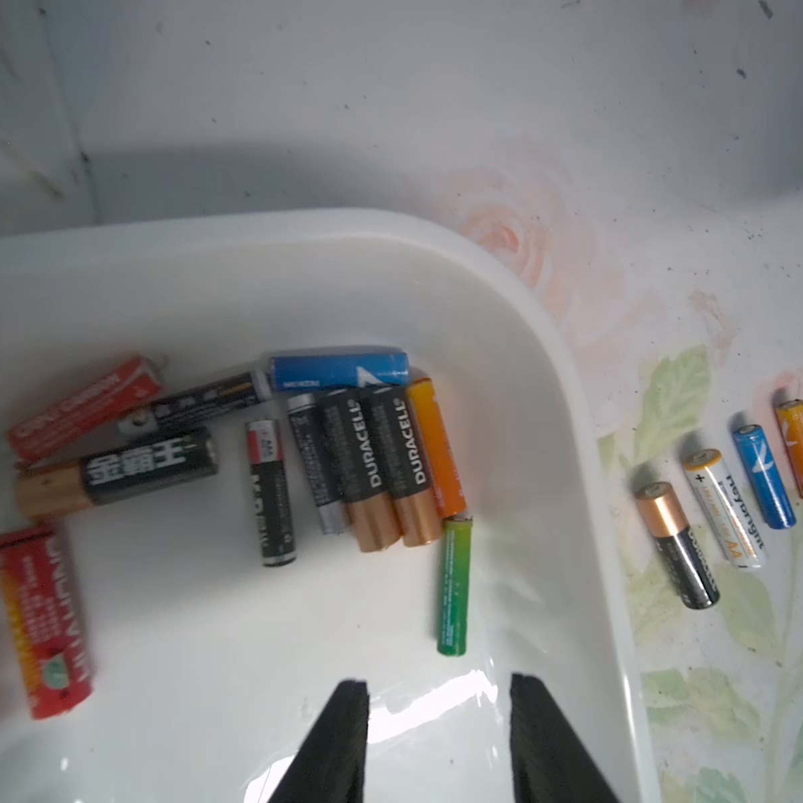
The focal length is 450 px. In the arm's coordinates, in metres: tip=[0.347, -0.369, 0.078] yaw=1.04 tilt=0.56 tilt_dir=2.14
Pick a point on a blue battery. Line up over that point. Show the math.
Blue battery: pixel (749, 436)
Spot straight below the gripper: (393, 591)
Gap right in the image ≈ 0.145 m
Gap up in the image ≈ 0.048 m
Image right, in the arm's axes = (cos(yaw), sin(yaw)) = (cos(1.04), sin(1.04)) = (0.506, 0.862)
Image up, in the arm's axes = (-sin(yaw), cos(yaw)) = (-0.862, 0.506)
Move = gap right × image right + gap up × image up = 0.145 × (0.506, 0.862) + 0.048 × (-0.862, 0.506) = (0.032, 0.149) m
New position = tip + move = (0.347, -0.369) + (0.032, 0.149) = (0.379, -0.220) m
Length of the move = √(0.032² + 0.149²) = 0.152 m
Already lined up (within 0.02 m)? 0.152 ≥ 0.02, so no
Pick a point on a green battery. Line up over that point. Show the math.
Green battery: pixel (454, 595)
Spot straight below the gripper: (393, 591)
Gap right in the image ≈ 0.019 m
Gap up in the image ≈ -0.001 m
Image right, in the arm's axes = (cos(yaw), sin(yaw)) = (cos(1.04), sin(1.04)) = (0.506, 0.862)
Image up, in the arm's axes = (-sin(yaw), cos(yaw)) = (-0.862, 0.506)
Move = gap right × image right + gap up × image up = 0.019 × (0.506, 0.862) + (-0.001) × (-0.862, 0.506) = (0.010, 0.016) m
New position = tip + move = (0.347, -0.369) + (0.010, 0.016) = (0.357, -0.353) m
Length of the move = √(0.010² + 0.016²) = 0.019 m
Already lined up (within 0.02 m)? 0.019 < 0.02, so yes
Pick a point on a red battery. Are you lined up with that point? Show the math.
Red battery: pixel (31, 556)
Spot straight below the gripper: (393, 591)
Gap right in the image ≈ -0.098 m
Gap up in the image ≈ 0.019 m
Image right, in the arm's axes = (cos(yaw), sin(yaw)) = (cos(1.04), sin(1.04)) = (0.506, 0.862)
Image up, in the arm's axes = (-sin(yaw), cos(yaw)) = (-0.862, 0.506)
Move = gap right × image right + gap up × image up = -0.098 × (0.506, 0.862) + 0.019 × (-0.862, 0.506) = (-0.066, -0.075) m
New position = tip + move = (0.347, -0.369) + (-0.066, -0.075) = (0.281, -0.444) m
Length of the move = √((-0.066)² + (-0.075)²) = 0.100 m
Lined up (within 0.02 m)? 0.100 ≥ 0.02, so no
